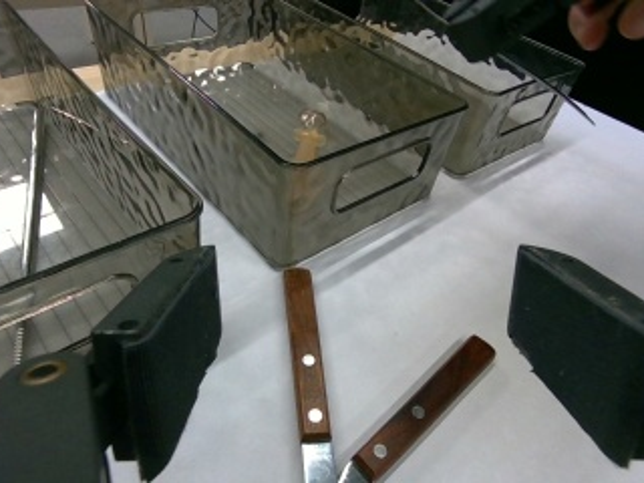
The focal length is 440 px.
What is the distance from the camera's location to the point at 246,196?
9.76 inches

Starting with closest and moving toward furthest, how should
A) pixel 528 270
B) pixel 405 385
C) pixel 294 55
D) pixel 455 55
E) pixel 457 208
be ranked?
pixel 528 270, pixel 405 385, pixel 457 208, pixel 294 55, pixel 455 55

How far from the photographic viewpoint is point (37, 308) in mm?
150

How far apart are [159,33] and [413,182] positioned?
264mm

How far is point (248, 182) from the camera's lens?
24.0 centimetres

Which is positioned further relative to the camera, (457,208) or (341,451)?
(457,208)

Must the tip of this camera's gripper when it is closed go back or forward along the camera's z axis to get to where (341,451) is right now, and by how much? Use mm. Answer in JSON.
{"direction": "forward", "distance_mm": 78}

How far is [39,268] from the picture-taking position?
0.766ft

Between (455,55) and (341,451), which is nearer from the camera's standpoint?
(341,451)

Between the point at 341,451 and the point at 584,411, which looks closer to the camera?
the point at 584,411

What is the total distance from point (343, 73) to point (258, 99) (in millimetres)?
87

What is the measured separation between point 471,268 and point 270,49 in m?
0.291

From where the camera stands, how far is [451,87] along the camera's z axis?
325 mm

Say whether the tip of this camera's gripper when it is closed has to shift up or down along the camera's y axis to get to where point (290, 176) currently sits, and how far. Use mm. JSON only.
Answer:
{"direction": "up", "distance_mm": 38}

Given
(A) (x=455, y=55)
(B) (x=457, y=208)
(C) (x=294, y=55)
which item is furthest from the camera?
(A) (x=455, y=55)

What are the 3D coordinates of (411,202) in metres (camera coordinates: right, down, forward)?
(0.066, -0.029, 0.319)

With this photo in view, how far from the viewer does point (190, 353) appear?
0.082 metres

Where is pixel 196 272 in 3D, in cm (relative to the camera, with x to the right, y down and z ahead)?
(-2.4, 0.6, 8.5)

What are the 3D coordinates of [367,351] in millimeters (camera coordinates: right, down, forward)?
(24, 58, 229)

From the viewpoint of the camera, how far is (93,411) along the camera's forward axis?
57 millimetres

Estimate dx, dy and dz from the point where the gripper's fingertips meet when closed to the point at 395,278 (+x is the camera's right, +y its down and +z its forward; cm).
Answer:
(3.3, 1.6, 15.6)

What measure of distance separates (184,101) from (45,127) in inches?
5.34

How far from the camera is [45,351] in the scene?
0.200 metres

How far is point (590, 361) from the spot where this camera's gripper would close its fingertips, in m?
0.053

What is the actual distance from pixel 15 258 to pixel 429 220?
0.258 m

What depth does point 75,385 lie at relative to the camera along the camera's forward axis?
61mm

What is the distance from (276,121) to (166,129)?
0.106 m
